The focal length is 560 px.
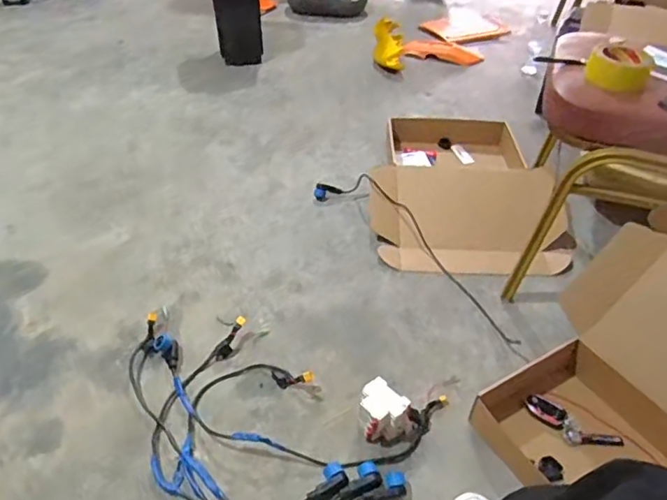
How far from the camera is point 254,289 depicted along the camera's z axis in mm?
1222

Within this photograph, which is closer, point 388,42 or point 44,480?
point 44,480

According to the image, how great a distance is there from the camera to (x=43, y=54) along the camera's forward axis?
7.084 feet

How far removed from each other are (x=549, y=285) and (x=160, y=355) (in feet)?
2.901

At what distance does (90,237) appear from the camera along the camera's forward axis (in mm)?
1348

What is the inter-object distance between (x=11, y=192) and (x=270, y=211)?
2.322ft

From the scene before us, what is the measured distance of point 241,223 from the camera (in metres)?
1.377

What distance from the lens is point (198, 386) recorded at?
1.028 m

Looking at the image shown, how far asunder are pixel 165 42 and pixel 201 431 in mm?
1826

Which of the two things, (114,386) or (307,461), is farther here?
(114,386)

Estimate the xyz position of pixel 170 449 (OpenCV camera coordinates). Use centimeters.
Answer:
(-27.2, 33.4, 93.0)

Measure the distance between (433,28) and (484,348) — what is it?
179.3cm

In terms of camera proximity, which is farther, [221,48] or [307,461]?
[221,48]

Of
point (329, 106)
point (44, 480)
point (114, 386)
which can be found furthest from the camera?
point (329, 106)

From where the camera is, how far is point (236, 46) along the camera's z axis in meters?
2.074

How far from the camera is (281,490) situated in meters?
0.887

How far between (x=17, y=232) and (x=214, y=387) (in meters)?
0.685

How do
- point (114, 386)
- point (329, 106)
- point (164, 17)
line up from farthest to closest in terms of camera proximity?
point (164, 17), point (329, 106), point (114, 386)

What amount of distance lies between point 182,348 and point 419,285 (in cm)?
53.7

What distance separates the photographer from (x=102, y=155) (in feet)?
5.360

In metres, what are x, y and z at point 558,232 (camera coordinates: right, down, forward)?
(0.581, -0.046, 1.432)

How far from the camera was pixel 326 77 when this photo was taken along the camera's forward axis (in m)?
2.054

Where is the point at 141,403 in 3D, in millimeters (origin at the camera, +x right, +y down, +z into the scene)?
(-343, 276, 993)
